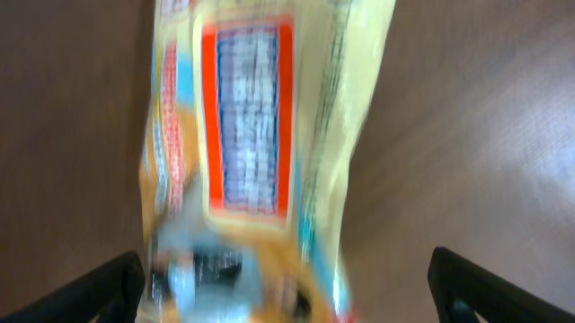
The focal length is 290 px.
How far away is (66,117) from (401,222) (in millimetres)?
208

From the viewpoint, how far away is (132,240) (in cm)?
17.6

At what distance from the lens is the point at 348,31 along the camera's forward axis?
0.420 ft

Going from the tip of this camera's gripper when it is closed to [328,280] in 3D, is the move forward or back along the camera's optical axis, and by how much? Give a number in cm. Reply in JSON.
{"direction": "forward", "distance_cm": 3.4}

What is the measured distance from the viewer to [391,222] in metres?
0.162

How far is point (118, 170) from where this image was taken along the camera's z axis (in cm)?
17.5

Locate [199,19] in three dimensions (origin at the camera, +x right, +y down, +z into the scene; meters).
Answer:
(-0.041, -0.066, 0.134)

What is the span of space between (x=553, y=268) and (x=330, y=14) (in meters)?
0.177

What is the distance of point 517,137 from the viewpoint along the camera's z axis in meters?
0.154

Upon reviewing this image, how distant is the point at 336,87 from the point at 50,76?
0.173 meters

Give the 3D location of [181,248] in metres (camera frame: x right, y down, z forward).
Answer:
(-0.049, 0.040, 0.136)

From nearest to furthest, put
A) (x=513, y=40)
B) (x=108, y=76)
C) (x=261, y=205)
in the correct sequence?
(x=261, y=205)
(x=513, y=40)
(x=108, y=76)

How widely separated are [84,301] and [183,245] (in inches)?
2.62

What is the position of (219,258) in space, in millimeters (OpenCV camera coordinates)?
(-31, 44, 134)

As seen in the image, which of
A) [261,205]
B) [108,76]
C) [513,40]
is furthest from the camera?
[108,76]

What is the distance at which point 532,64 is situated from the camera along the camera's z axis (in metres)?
0.151

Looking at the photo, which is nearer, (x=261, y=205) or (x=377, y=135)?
(x=261, y=205)

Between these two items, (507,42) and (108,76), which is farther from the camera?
(108,76)

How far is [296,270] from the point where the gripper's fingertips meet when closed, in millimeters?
36

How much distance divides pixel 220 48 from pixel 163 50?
2.8cm

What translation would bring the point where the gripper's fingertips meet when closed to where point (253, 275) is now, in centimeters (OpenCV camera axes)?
(-1.4, 1.8, 3.6)

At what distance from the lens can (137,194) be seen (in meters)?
0.175

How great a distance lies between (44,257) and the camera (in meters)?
0.182

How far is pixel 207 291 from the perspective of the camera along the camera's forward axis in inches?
5.34

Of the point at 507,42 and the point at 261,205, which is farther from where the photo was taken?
the point at 507,42

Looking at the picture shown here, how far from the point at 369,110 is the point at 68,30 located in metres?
0.184

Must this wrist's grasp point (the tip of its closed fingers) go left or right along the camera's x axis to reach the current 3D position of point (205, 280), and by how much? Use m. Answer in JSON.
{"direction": "left", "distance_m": 0.037}
